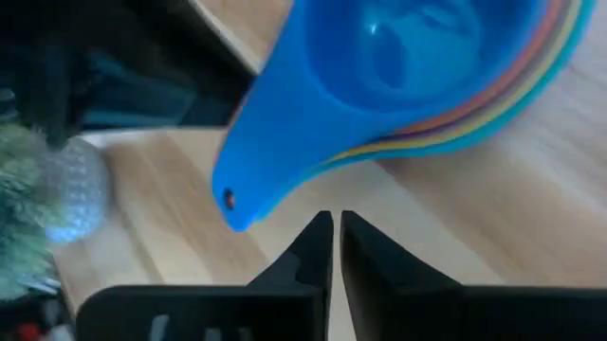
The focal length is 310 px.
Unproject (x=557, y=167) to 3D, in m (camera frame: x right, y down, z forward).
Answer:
(0.095, -0.002, 0.115)

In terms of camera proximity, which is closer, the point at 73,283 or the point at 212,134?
the point at 212,134

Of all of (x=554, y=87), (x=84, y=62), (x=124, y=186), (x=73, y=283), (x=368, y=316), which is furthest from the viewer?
(x=73, y=283)

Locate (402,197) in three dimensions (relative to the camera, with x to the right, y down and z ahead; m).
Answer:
(0.044, 0.011, 0.142)

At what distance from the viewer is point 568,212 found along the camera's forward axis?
0.113m

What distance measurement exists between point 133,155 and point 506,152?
245 mm

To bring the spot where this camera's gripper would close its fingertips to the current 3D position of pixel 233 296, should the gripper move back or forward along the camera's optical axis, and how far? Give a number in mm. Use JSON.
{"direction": "back", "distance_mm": 76}

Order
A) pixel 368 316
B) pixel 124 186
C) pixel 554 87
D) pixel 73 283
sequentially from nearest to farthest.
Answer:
pixel 368 316, pixel 554 87, pixel 124 186, pixel 73 283

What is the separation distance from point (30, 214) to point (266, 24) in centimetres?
21.5

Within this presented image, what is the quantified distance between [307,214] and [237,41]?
11.5 cm

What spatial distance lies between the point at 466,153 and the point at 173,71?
12.0 centimetres

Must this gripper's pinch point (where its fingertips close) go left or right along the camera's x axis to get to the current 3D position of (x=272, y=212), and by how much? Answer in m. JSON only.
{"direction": "left", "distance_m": 0.030}

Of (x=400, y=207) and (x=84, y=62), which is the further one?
(x=400, y=207)

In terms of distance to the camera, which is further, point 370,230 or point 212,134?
point 212,134

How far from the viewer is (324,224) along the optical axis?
9.1 centimetres

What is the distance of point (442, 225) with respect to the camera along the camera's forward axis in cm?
13.3

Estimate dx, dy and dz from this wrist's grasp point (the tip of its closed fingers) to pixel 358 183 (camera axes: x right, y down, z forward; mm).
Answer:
(15, -13, 43)

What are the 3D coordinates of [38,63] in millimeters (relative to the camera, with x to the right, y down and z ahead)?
(-74, -30, 84)

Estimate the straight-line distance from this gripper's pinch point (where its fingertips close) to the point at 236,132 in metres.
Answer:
0.050

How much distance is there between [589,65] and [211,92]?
0.458 feet

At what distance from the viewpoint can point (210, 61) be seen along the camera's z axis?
0.399 ft

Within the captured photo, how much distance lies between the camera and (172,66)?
10.7 centimetres

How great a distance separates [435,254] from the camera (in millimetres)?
135

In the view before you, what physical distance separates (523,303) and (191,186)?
20.2 cm

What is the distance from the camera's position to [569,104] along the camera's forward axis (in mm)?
113

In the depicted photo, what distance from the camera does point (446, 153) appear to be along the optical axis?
0.133 metres

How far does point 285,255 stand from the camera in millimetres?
72
